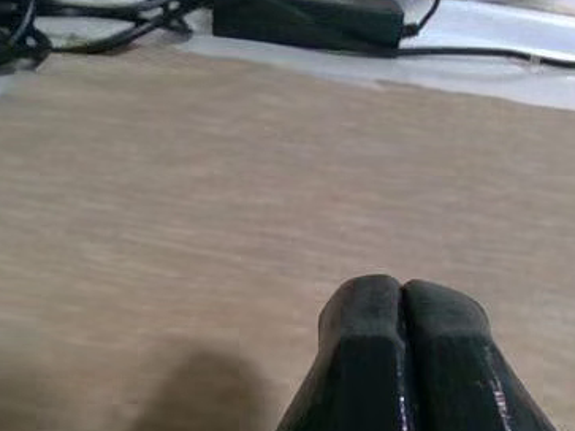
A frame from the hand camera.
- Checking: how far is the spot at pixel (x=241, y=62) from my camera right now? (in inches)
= 15.6
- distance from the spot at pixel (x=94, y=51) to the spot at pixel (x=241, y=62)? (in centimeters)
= 8.4
